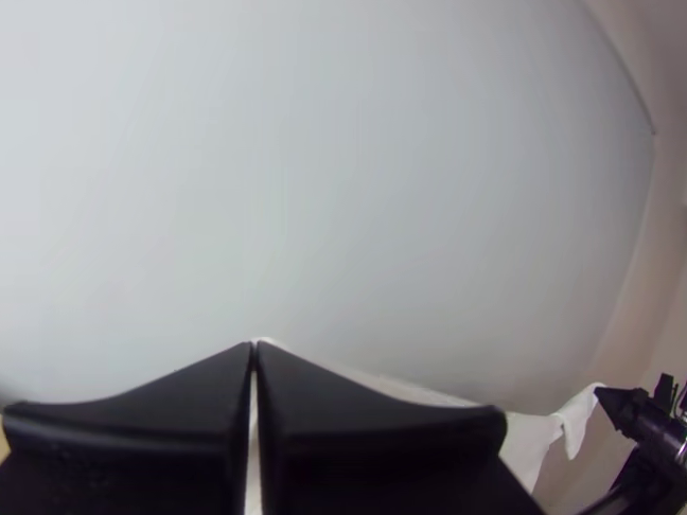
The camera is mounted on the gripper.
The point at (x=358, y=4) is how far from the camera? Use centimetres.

43.0cm

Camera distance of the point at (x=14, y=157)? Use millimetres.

318mm

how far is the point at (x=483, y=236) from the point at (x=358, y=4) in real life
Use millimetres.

415mm

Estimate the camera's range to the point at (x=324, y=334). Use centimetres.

53.9cm

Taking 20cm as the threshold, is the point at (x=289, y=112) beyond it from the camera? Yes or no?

yes

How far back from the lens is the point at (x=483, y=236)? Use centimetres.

60.3cm

